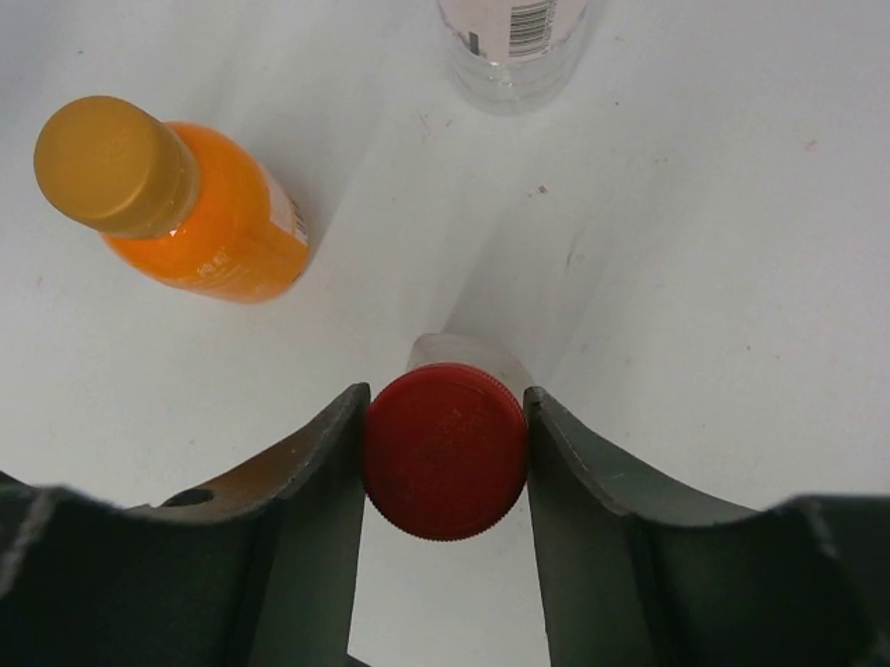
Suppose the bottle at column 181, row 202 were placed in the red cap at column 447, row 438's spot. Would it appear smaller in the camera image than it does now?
No
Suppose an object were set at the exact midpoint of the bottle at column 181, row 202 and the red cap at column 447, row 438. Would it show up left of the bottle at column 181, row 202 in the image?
No
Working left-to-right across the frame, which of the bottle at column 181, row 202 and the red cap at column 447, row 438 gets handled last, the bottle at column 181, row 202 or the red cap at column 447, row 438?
The red cap
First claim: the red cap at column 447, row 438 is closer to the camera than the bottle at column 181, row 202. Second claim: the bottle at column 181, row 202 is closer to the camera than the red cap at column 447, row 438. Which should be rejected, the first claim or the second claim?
The second claim
